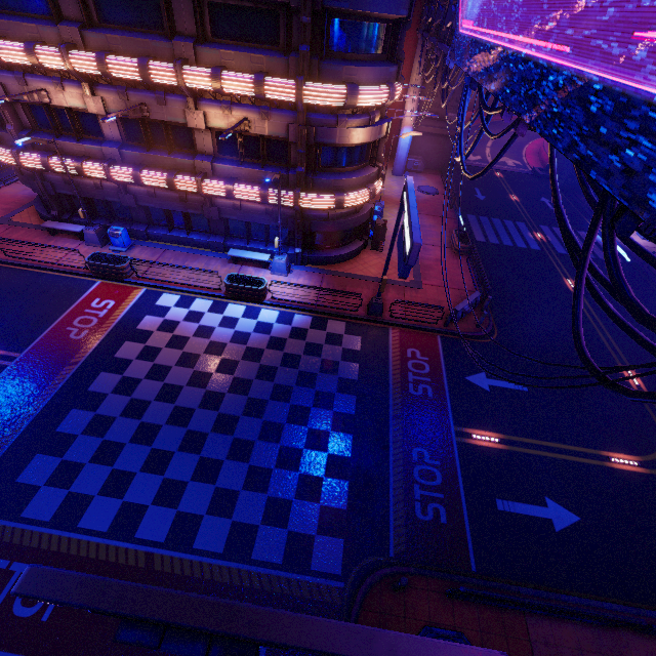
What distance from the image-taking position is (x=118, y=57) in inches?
550

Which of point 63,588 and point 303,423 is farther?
point 303,423

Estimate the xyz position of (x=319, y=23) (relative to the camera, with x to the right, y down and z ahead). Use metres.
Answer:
(-0.35, -12.25, 13.18)

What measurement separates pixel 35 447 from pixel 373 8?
68.2 ft

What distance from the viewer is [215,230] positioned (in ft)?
67.0

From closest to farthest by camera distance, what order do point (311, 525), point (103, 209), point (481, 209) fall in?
1. point (311, 525)
2. point (103, 209)
3. point (481, 209)

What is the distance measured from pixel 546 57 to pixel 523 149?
5172cm

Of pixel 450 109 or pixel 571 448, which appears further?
pixel 450 109

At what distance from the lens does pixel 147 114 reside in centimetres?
1584

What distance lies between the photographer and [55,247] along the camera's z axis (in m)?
17.6

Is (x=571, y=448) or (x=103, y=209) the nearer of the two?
(x=571, y=448)

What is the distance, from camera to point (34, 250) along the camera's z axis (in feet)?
63.2

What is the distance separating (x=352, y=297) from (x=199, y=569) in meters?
13.8

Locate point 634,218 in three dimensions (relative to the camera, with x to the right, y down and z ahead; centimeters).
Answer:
(321, -114, 343)

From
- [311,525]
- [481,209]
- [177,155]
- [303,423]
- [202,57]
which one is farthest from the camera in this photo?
[481,209]

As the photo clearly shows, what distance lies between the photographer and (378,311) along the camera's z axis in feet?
58.1

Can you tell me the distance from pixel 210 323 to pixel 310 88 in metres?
11.5

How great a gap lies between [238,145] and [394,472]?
16.7 m

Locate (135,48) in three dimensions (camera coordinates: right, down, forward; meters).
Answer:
(-8.34, -12.12, 14.23)

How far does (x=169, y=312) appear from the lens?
1698 cm

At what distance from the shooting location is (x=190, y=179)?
56.3ft

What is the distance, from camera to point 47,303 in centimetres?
1659

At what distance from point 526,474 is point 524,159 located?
44.0 meters
